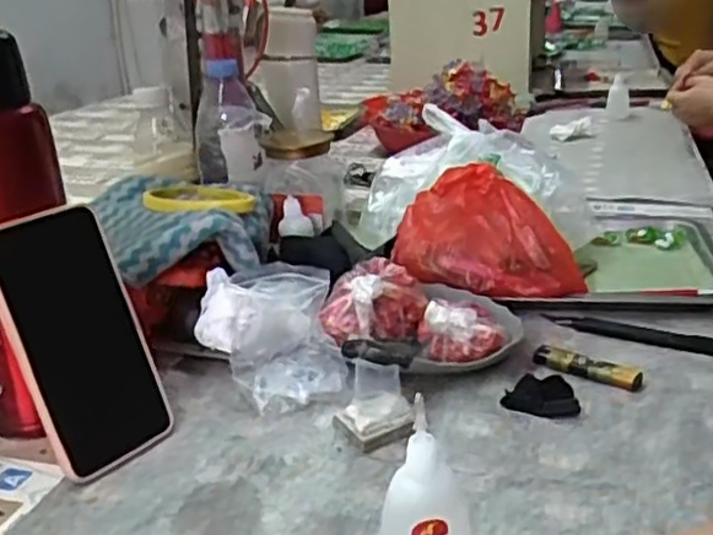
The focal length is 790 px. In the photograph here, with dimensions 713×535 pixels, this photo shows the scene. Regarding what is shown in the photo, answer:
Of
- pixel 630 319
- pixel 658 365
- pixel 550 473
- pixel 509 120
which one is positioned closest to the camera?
pixel 550 473

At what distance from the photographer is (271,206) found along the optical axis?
2.443 feet

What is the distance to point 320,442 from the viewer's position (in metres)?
0.521

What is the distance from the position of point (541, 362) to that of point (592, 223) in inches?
9.43

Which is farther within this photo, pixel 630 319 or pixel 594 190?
pixel 594 190

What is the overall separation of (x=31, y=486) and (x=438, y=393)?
0.267 metres

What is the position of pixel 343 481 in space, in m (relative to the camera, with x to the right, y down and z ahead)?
(-0.008, 0.130, 0.482)

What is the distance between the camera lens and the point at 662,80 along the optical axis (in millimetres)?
1566

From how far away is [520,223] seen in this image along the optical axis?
2.155 feet

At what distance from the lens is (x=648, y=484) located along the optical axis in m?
0.456

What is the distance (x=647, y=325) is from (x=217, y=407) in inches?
13.49

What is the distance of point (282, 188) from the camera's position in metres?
0.755

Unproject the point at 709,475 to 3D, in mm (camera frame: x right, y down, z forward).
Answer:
(210, 124, 458)

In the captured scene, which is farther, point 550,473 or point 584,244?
point 584,244

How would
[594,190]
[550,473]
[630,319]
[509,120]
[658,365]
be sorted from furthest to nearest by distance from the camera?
[509,120] → [594,190] → [630,319] → [658,365] → [550,473]

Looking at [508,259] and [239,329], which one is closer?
[239,329]

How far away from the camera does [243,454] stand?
510 mm

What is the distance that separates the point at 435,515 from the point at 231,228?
31.9cm

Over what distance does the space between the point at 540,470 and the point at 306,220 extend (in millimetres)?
357

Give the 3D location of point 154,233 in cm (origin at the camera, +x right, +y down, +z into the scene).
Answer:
(-15.7, -2.6, 62.7)

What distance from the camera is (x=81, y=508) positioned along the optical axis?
0.480 metres

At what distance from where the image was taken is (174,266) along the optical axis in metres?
0.631

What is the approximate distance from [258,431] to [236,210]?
21.5 centimetres
